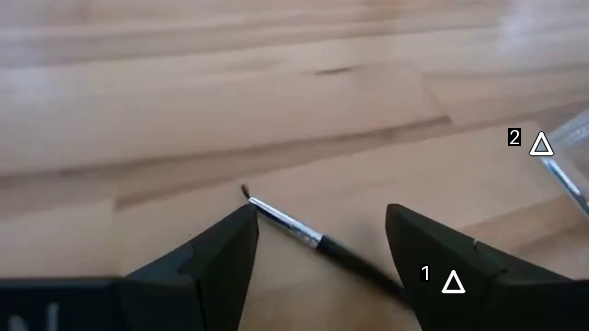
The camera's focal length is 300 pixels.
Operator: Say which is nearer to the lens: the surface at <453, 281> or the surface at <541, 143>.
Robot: That's the surface at <453, 281>.
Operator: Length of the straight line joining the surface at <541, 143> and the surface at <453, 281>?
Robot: About 123 mm apart.
